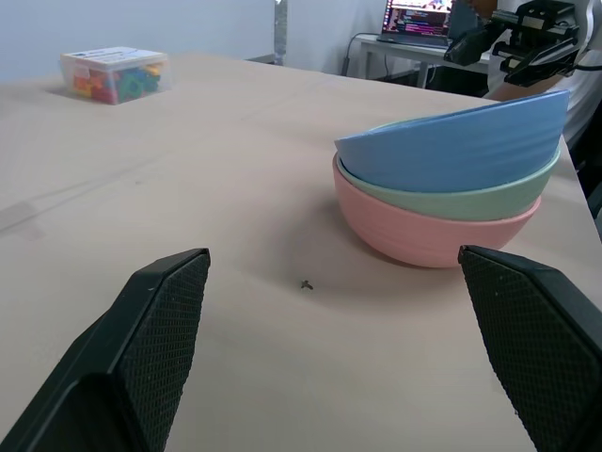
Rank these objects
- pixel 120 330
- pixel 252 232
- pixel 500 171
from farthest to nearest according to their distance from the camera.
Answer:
pixel 252 232, pixel 500 171, pixel 120 330

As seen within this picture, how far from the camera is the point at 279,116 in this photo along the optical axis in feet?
1.724

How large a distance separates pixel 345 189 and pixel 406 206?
4.0 cm

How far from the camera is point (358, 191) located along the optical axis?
220 mm

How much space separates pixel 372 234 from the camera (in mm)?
234

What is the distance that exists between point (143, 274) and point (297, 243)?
195 mm

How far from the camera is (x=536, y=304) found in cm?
7.0

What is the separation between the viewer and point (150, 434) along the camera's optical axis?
63 mm

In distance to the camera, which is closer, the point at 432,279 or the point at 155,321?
the point at 155,321

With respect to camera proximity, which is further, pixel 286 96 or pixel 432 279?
pixel 286 96

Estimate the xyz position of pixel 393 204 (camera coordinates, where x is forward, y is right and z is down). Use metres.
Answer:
(0.211, 0.052, -0.013)

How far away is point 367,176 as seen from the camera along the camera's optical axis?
21.5cm

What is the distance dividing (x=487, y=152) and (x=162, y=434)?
18.1cm

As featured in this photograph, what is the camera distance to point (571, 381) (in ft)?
0.199

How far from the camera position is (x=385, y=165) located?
203 mm

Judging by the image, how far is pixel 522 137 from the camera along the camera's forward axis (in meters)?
0.180

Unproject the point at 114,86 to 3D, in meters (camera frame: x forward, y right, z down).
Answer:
(0.524, -0.269, -0.202)

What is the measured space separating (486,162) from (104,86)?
53.5cm

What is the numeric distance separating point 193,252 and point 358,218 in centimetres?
15.5

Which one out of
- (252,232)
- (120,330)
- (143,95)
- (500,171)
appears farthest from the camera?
(143,95)

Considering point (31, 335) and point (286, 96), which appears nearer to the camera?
point (31, 335)

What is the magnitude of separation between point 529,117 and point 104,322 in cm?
19.3

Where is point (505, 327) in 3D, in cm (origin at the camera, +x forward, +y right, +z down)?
(8.0, 4.4, 2.2)
